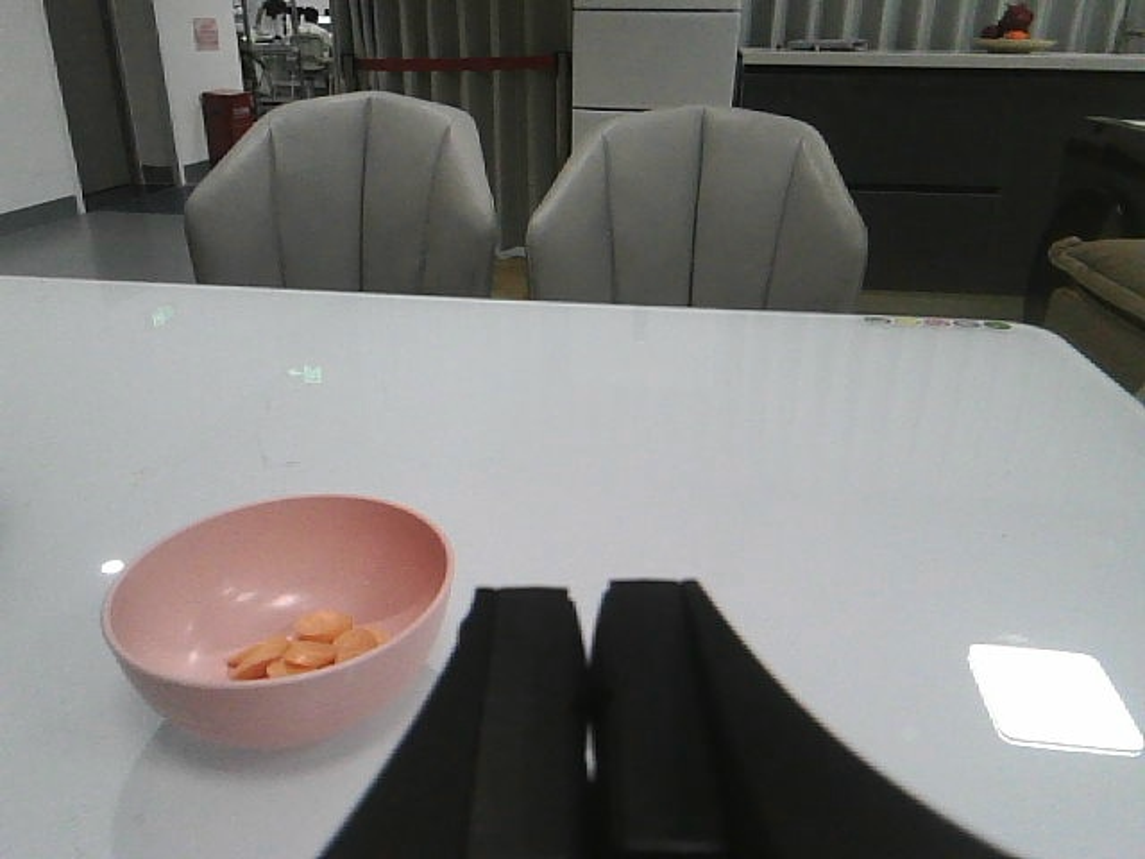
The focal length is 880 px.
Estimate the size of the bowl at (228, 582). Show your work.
Real size ≈ 13.0 cm
Edges: (138, 692), (444, 539)
Apparent size = √((444 - 138)² + (692 - 539)²) = 342 px
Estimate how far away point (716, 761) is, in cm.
8.4
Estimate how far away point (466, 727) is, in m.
0.087
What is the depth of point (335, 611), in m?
0.414
